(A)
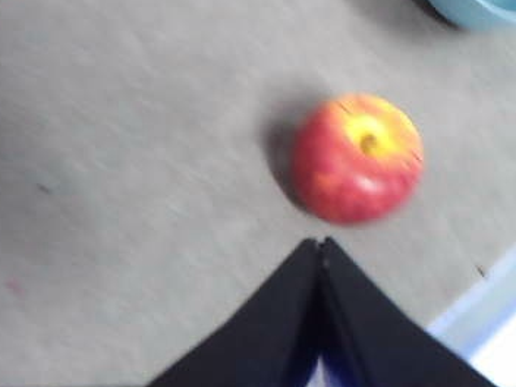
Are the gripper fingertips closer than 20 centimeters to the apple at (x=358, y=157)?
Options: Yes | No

No

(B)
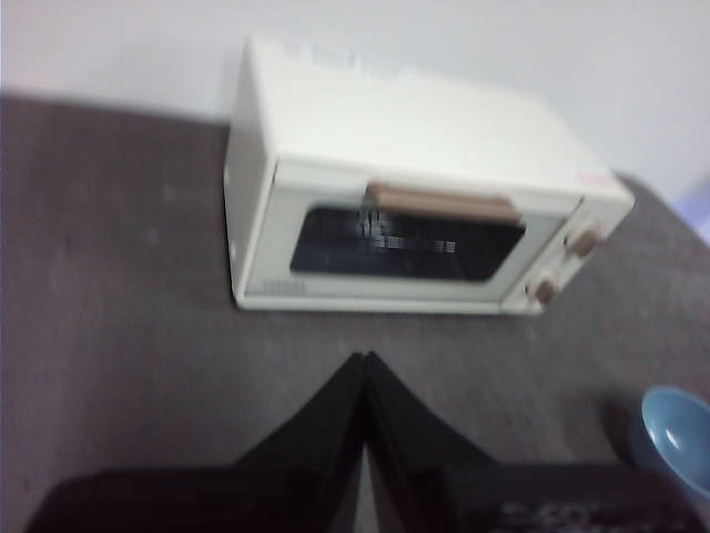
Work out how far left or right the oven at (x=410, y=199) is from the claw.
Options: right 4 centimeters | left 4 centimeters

right 4 centimeters

